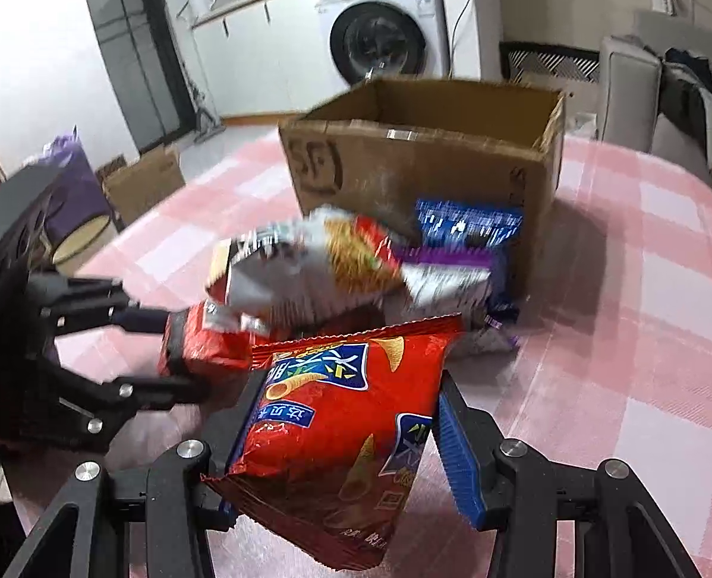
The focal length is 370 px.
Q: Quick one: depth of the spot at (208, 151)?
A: 101.9 in.
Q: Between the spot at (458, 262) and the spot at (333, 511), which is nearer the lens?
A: The spot at (333, 511).
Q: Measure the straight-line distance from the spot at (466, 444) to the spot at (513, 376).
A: 6.5 in.
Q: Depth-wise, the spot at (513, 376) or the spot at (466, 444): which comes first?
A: The spot at (466, 444).
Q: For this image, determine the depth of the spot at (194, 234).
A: 16.8 in.
